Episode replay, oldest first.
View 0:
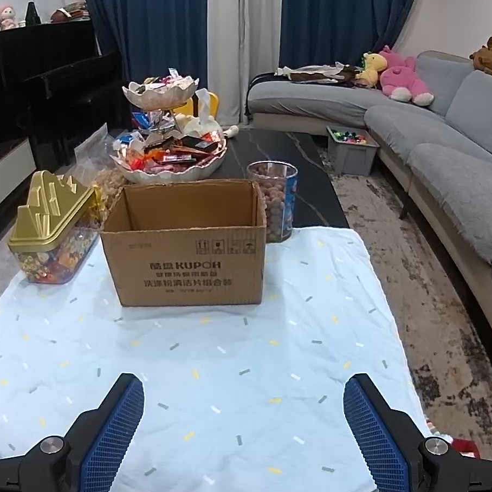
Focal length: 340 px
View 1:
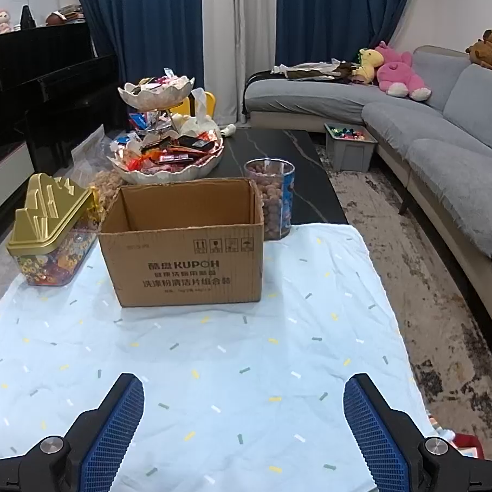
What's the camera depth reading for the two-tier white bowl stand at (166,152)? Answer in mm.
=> about 706 mm
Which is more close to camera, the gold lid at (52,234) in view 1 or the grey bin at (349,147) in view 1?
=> the gold lid
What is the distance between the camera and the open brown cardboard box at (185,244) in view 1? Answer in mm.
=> about 446 mm
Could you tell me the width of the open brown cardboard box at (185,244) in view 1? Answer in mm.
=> about 231 mm
